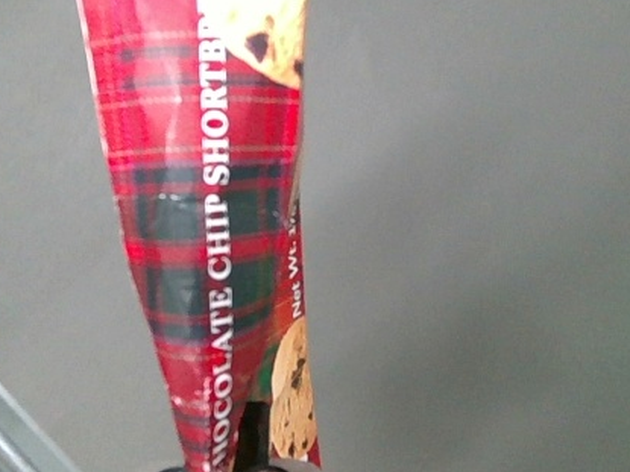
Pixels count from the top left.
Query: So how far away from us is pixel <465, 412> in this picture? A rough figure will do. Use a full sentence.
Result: Pixel <465, 412> is at a depth of 57 cm.
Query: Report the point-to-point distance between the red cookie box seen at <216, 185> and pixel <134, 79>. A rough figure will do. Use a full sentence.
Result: In the real scene, the red cookie box seen at <216, 185> and pixel <134, 79> are separated by 2 cm, point to point.
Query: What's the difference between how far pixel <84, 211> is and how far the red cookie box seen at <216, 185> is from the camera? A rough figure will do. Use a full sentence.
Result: The depth of pixel <84, 211> exceeds that of the red cookie box seen at <216, 185> by 43 cm.
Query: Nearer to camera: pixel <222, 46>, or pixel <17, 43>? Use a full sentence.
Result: Comparing pixel <222, 46> with pixel <17, 43>, the nearer to the camera is pixel <222, 46>.
